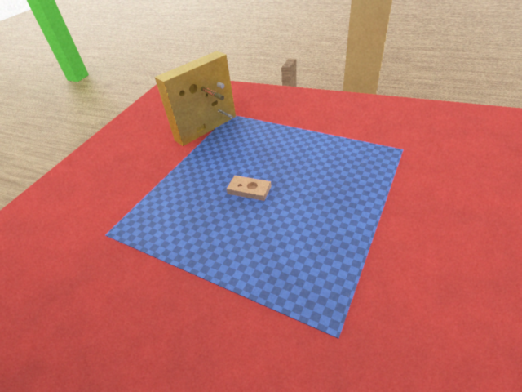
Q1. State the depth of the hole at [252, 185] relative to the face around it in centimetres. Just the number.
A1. 1

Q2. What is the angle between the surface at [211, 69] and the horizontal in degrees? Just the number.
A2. 90

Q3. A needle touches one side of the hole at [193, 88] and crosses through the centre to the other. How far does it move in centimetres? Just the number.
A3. 2

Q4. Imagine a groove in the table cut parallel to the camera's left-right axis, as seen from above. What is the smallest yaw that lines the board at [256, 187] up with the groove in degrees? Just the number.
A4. 19

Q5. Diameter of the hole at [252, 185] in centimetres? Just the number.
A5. 2

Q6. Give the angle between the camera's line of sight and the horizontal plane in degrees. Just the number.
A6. 44

